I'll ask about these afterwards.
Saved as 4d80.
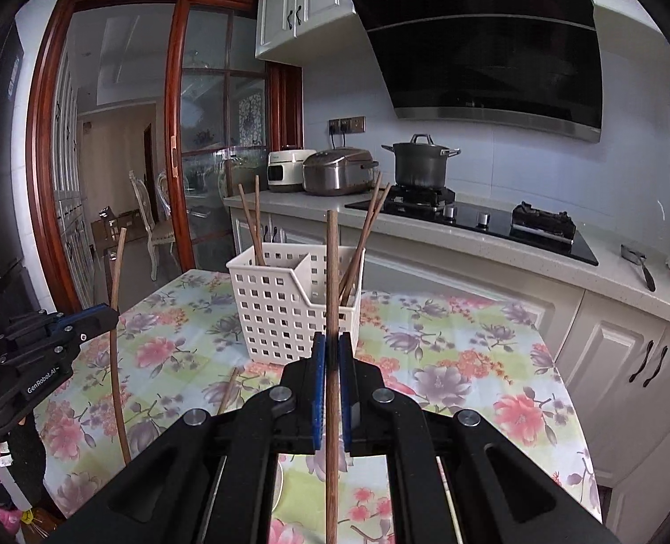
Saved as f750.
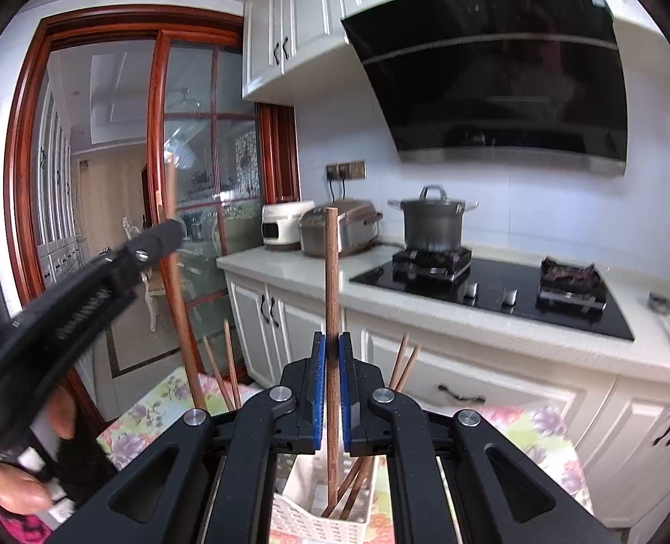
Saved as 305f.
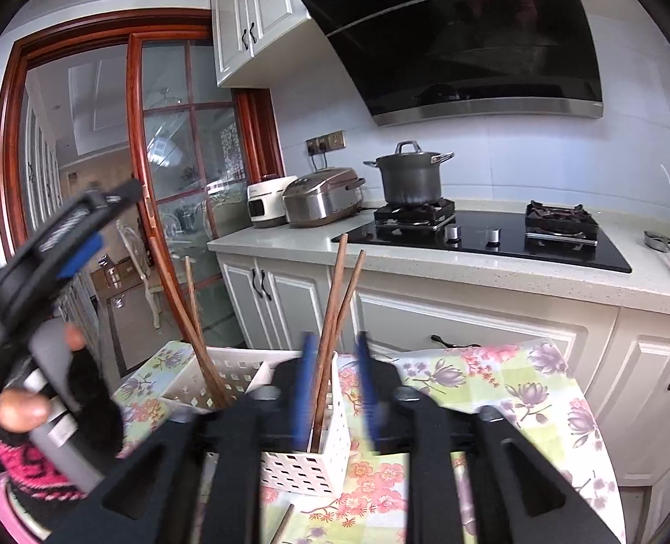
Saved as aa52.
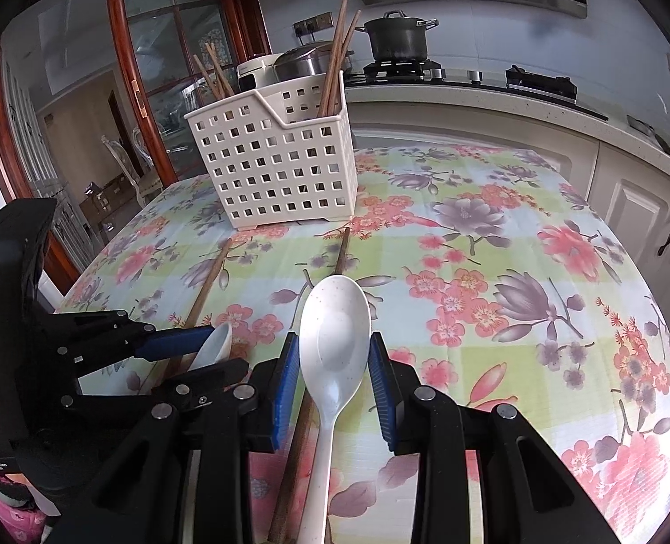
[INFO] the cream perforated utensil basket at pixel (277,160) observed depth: 23.9 cm
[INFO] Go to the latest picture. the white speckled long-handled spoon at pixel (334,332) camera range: 12.1 cm
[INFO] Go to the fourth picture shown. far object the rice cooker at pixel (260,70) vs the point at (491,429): the rice cooker at pixel (260,70)
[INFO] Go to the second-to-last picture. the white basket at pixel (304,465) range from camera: 18.3 cm
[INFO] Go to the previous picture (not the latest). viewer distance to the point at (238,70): 101.2 cm
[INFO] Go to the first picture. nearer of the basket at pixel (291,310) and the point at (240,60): the basket at pixel (291,310)
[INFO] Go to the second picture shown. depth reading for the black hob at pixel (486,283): 69.4 cm
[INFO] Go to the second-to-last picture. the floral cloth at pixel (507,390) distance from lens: 29.8 cm
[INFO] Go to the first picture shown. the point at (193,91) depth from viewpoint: 111.8 cm
